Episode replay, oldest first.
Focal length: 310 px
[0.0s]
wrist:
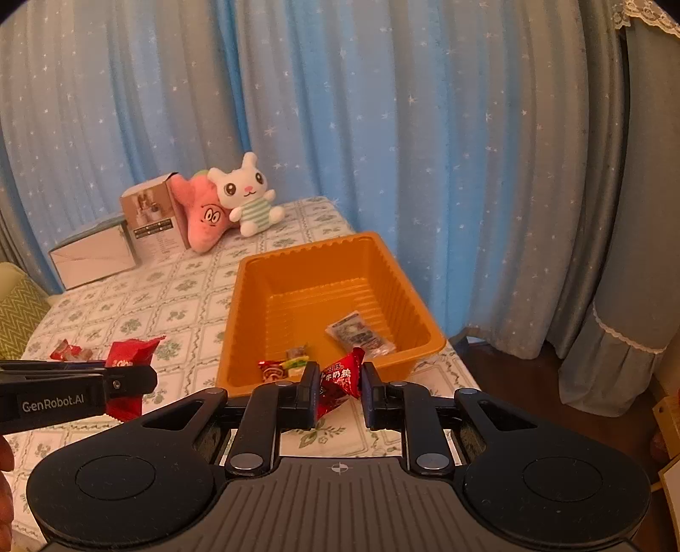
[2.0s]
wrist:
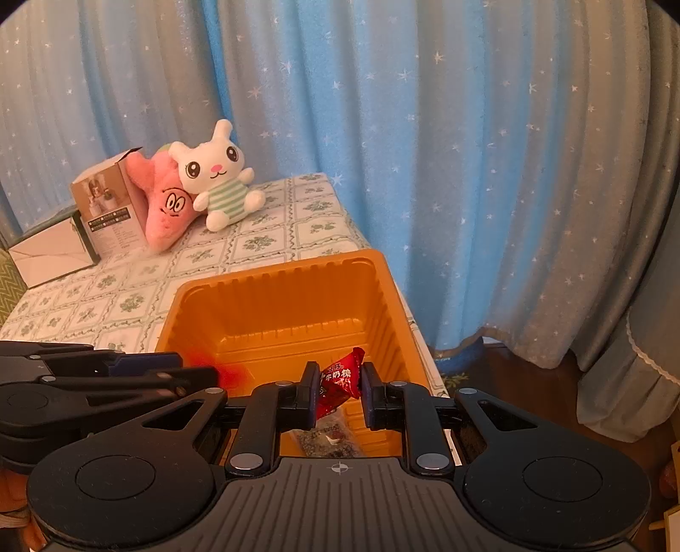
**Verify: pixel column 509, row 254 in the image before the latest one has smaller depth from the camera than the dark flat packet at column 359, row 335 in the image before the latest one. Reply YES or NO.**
NO

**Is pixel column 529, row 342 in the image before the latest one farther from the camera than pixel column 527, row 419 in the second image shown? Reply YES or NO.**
YES

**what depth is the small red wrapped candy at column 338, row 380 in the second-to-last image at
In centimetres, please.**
13.3 cm

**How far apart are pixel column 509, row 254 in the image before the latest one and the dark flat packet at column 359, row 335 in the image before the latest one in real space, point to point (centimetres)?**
91.1 cm

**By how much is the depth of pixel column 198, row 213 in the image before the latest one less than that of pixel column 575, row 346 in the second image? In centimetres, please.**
31.1 cm

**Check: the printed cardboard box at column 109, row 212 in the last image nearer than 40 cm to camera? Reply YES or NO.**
NO

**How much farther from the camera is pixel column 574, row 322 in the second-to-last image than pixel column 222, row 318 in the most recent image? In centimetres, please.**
68.9 cm

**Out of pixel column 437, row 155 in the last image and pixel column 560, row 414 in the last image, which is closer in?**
Pixel column 437, row 155 in the last image

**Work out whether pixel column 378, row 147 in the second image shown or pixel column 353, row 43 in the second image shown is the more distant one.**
Pixel column 378, row 147 in the second image shown

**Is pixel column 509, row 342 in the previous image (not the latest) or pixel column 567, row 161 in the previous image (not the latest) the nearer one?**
Pixel column 567, row 161 in the previous image (not the latest)

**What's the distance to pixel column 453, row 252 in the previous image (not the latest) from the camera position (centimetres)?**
103.9 cm

